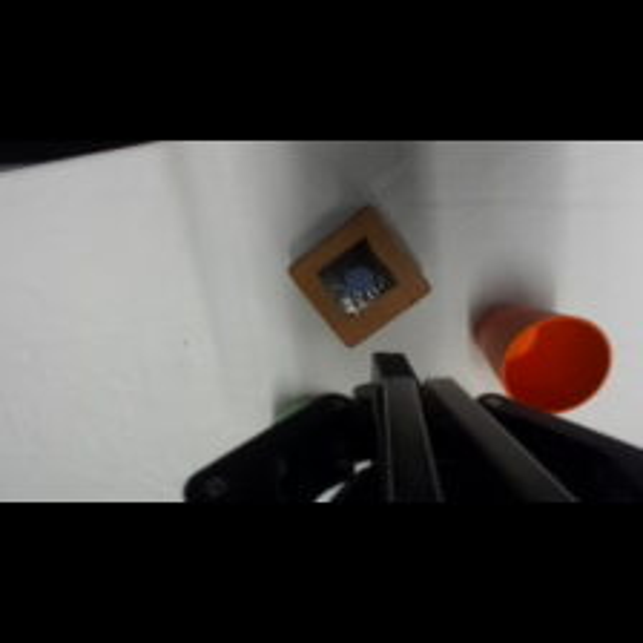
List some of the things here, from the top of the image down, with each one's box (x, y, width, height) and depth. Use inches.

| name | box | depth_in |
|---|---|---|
| brown wooden square box | [290, 207, 141, 140] | 11.0 |
| blue round object | [344, 267, 32, 29] | 11.6 |
| orange cup | [477, 307, 134, 106] | 12.4 |

